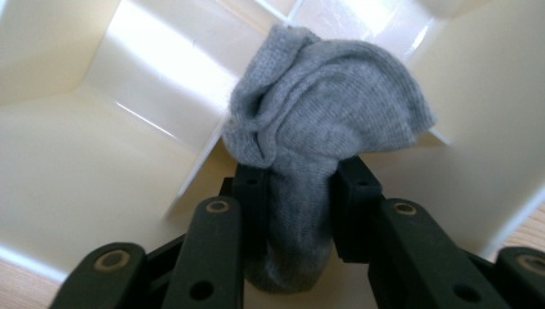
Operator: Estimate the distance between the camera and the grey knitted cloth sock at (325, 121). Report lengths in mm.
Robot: Roughly 73mm.
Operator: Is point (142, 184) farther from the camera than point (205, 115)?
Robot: No.
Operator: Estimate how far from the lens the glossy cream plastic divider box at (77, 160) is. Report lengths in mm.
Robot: Roughly 84mm.
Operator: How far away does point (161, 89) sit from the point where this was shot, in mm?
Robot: Roughly 116mm.
